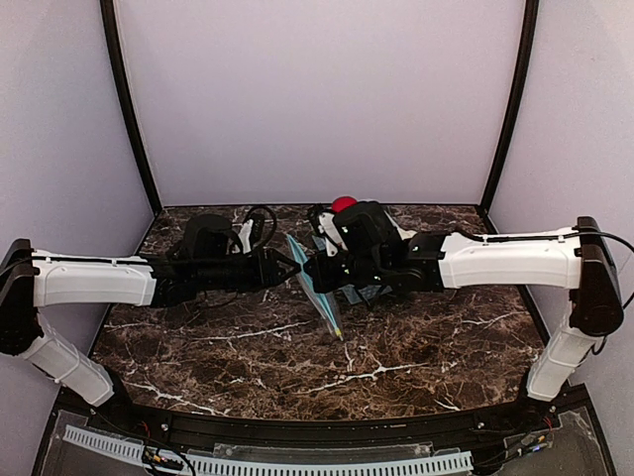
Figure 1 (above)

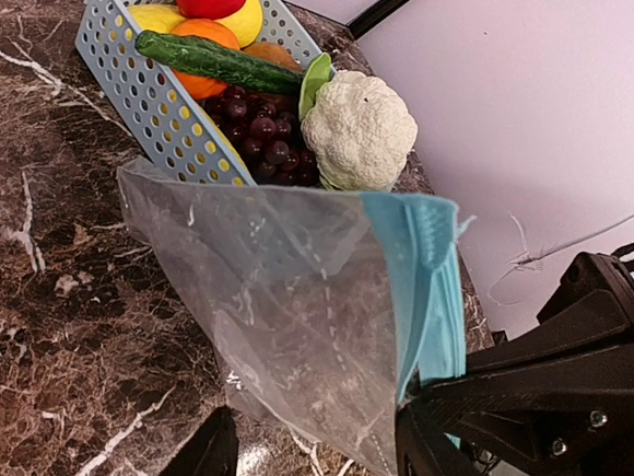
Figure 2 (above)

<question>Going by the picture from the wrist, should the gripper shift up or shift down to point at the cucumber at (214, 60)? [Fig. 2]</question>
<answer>up</answer>
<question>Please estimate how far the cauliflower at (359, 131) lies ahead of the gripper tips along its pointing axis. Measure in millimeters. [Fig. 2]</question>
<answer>247 mm</answer>
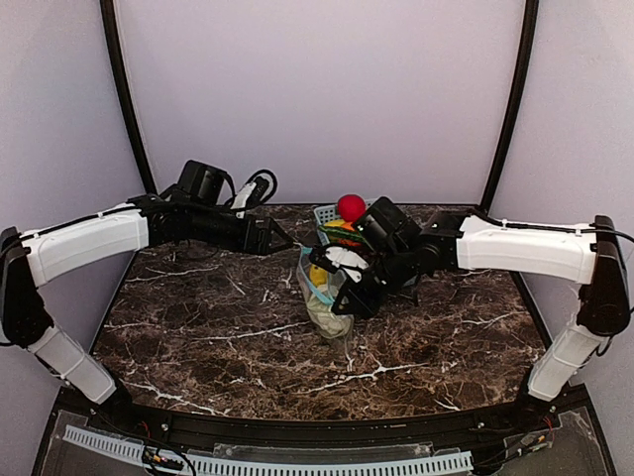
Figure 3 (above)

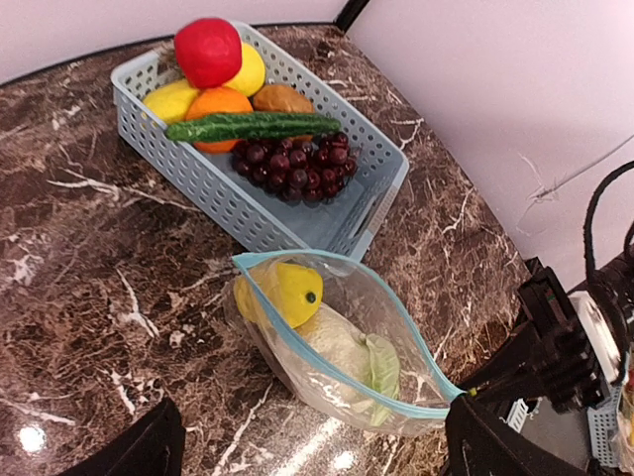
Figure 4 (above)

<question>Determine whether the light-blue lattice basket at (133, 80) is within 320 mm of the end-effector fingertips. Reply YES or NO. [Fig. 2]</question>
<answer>YES</answer>
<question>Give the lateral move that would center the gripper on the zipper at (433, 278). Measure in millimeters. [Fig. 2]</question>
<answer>right: 24 mm</answer>
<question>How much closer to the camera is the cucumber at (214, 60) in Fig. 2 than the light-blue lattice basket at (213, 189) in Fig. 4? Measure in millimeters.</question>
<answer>64 mm</answer>
